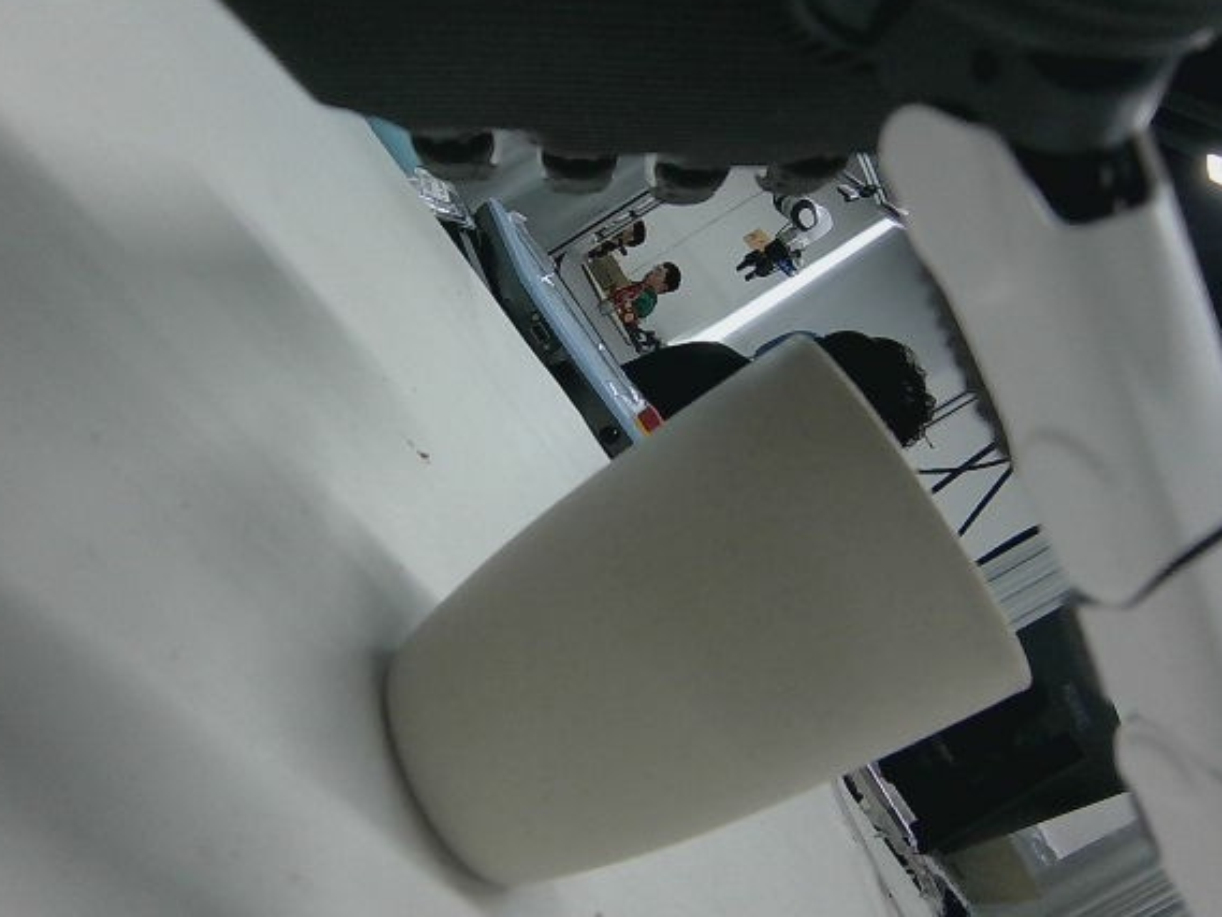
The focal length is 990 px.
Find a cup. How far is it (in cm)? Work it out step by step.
Position in the image: (696, 681)
Endpoints: (580, 485), (766, 807)
Size in the image = √((766 - 580)² + (807 - 485)²) = 372 px
True size ≈ 6.4 cm
Distance from the camera = focal length × true size / size in the image = 990 × 6.4 / 372 = 17.0 cm
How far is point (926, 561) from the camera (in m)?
0.151
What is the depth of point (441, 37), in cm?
8.1
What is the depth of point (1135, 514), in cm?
7.7
